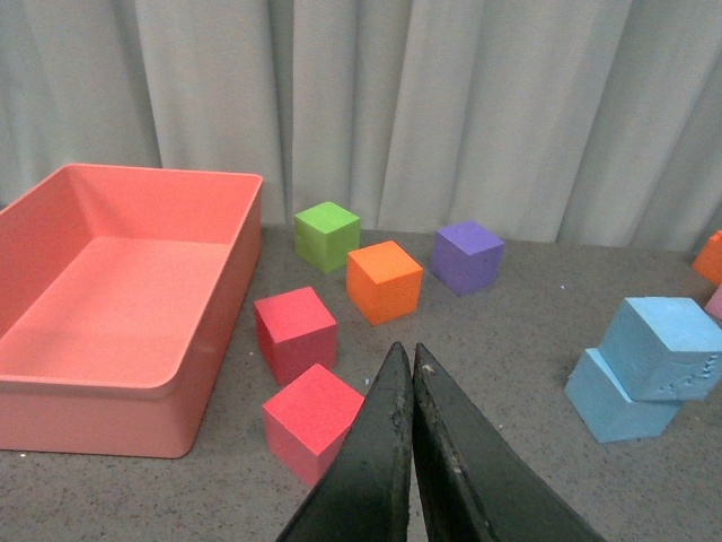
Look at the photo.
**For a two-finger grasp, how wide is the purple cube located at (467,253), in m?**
approx. 0.090 meters

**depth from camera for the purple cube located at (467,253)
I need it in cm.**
approx. 52.2 centimeters

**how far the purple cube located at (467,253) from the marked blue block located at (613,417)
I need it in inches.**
approx. 8.8 inches

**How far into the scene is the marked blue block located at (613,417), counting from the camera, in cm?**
approx. 37.6 centimeters

